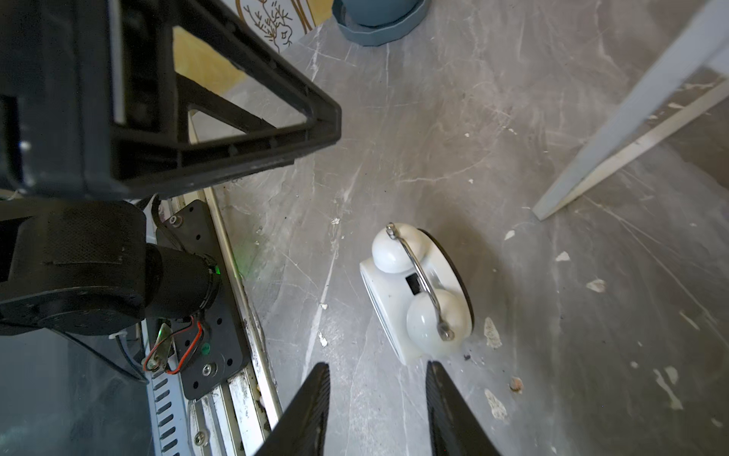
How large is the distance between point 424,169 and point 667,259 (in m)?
0.203

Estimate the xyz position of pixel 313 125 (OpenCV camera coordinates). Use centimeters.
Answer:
(-2.4, -4.1, 10.7)

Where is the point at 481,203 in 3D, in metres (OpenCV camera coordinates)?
(0.103, -0.023, 0.243)

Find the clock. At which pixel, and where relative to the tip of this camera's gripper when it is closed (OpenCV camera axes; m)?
(418,292), offset (0.027, -0.016, 0.056)

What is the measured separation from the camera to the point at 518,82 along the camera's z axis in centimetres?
27.1

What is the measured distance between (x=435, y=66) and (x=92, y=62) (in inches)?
12.29

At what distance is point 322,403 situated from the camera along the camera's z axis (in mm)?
86

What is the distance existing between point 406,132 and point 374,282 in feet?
0.610

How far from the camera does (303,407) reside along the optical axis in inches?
2.80

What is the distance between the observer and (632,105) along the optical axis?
0.356 ft

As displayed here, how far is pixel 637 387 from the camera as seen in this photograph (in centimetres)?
18.0

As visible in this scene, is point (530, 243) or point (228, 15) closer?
point (228, 15)

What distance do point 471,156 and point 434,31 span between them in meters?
0.172

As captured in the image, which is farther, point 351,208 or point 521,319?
point 351,208

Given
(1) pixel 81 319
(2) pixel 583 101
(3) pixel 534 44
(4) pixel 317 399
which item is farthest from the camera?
(3) pixel 534 44

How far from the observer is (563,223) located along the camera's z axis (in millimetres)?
222

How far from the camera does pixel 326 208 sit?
28.0 centimetres

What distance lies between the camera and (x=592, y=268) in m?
0.207
